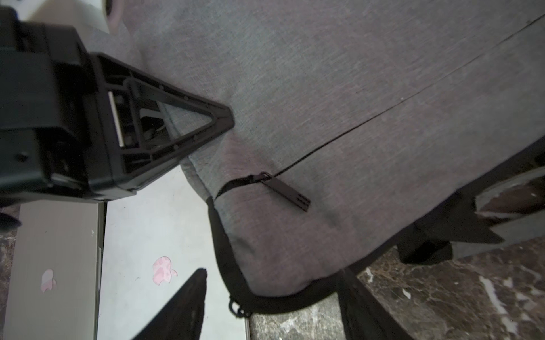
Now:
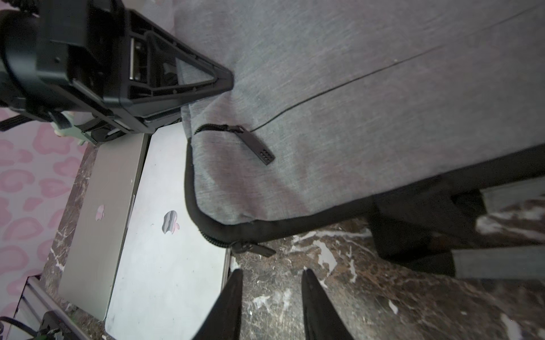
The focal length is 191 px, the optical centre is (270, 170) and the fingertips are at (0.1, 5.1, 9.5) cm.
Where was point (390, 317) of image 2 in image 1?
[406, 303]
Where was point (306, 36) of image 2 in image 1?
[313, 73]
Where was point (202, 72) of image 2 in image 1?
[196, 114]
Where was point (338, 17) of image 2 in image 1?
[343, 56]
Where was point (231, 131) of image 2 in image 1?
[258, 181]
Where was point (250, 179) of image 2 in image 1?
[292, 233]
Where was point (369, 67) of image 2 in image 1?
[382, 105]
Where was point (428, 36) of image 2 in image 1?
[418, 75]
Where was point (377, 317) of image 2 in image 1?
[396, 306]
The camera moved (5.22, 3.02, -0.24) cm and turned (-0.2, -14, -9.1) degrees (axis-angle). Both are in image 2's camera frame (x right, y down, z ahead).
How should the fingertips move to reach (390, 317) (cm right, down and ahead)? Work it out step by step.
Match in image 1: (406, 303)
Lens distortion: small
Without the rotation = (406, 303) rotated by (0.2, 14, 9.1) degrees = (461, 361)
Parallax in x = 461 - 390 = 71 px
Pixels from centre = 461 - 270 = 191 px
Depth = (focal length × move right - pixels from centre × move ahead) / parallax = (191 × 5.22 - 191 × (-0.24)) / 71 = (997.02 - (-45.84)) / 71 = 1042.86 / 71 = 14.7 cm
Right of the camera ≈ 9.3 cm
Down from the camera ≈ 10.6 cm
From the fingertips = (right, down, depth) - fingertips = (9.3, 10.6, 14.7) - (0.1, 5.1, 9.5) = (9.2, 5.5, 5.2) cm
Is that point where the fingertips would close? no
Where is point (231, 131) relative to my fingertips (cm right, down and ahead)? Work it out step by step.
Match in image 1: (258, 181)
Lens distortion: small
Without the rotation = (258, 181) rotated by (0.2, 14, 9.1) degrees = (303, 182)
Parallax in x = 303 - 231 = 72 px
Pixels from centre = 303 - 270 = 33 px
Depth = (focal length × move right - pixels from centre × move ahead) / parallax = (191 × 5.22 - 33 × (-0.24)) / 72 = (997.02 - (-7.92)) / 72 = 1004.94 / 72 = 14.0 cm
Right of the camera = (x - centre x) × depth / focal length = (231 - 270) × 14.0 / 191 = -2.9 cm
Down from the camera = (y - centre y) × depth / focal length = (131 - 170) × 14.0 / 191 = -2.9 cm
From the fingertips = (right, down, depth) - fingertips = (-2.9, -2.9, 14.0) - (0.1, 5.1, 9.5) = (-3.0, -8.0, 4.5) cm
Is that point where the fingertips would close? no
